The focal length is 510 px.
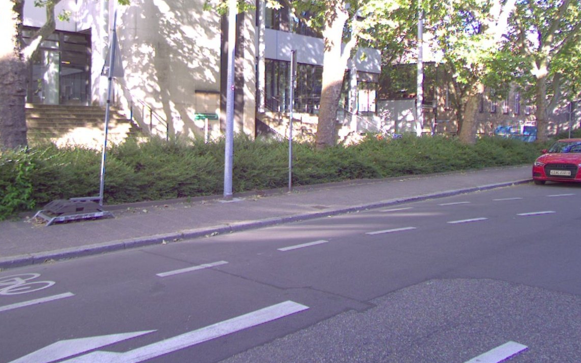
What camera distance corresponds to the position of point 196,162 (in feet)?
35.0

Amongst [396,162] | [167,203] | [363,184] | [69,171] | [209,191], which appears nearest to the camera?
[69,171]

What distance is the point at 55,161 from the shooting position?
868 cm

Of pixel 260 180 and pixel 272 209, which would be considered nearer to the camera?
pixel 272 209

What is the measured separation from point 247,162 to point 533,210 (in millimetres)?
5785

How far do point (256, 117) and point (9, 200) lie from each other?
1682 centimetres

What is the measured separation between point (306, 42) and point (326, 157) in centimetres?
1961

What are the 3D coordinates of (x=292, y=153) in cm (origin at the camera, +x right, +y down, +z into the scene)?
(3, -64, 1220)

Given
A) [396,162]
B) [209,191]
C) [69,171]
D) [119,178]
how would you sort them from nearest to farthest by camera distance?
[69,171], [119,178], [209,191], [396,162]

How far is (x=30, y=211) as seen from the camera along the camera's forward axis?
762cm

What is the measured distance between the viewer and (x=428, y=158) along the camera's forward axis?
17.6 m

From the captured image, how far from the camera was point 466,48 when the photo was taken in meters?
18.6

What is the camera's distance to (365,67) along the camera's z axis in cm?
3653

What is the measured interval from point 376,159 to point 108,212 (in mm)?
9829

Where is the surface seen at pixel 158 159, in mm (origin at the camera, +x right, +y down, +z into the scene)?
(-2649, -409, 9967)

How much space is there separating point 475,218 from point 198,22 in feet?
45.4

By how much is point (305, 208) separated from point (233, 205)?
4.57 ft

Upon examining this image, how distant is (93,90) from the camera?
19565mm

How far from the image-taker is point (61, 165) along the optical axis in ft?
27.4

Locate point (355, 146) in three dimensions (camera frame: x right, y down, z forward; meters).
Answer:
(2.11, -1.13, 17.23)

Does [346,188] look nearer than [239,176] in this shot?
No

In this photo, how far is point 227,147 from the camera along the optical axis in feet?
34.3

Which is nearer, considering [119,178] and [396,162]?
[119,178]
